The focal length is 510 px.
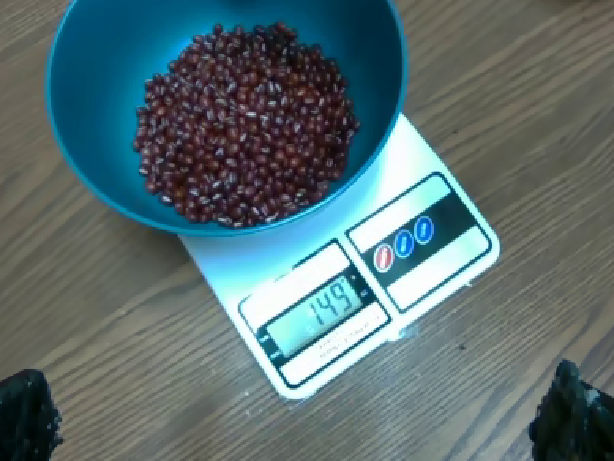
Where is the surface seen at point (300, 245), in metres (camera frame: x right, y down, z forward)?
(-0.004, 0.009, 0.295)

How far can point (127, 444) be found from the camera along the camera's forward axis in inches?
11.36

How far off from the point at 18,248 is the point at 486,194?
0.975ft

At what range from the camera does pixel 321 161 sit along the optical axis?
0.27 meters

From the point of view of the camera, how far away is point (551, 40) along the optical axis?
13.76 inches

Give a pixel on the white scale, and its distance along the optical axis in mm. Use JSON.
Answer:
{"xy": [431, 256], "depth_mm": 295}

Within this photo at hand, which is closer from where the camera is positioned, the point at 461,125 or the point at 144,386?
the point at 144,386

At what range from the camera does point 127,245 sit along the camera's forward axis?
32.0 centimetres

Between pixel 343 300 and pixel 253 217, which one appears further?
pixel 343 300

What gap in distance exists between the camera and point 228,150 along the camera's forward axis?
10.57 inches

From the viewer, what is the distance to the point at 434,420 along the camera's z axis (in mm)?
287

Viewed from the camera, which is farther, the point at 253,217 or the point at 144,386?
the point at 144,386

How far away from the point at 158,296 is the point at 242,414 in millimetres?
86

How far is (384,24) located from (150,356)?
0.22m

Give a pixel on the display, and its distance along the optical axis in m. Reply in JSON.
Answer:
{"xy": [319, 313], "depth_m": 0.288}

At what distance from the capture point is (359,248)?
0.29 meters

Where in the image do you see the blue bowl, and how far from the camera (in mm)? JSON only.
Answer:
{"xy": [98, 76], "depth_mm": 270}

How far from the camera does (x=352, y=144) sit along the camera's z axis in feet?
0.91

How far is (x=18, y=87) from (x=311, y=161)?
230mm

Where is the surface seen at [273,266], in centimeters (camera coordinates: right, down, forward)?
(-1.9, 2.0, 29.3)
